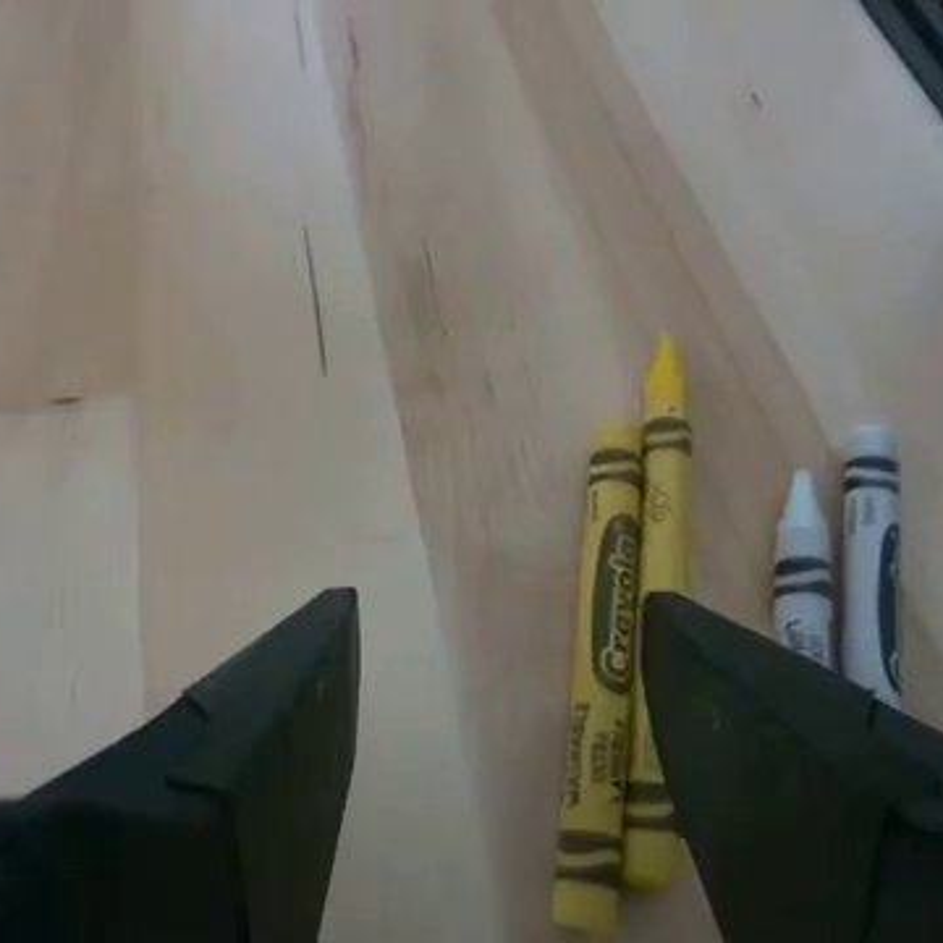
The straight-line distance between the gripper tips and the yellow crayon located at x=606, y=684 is 2.3 centimetres.
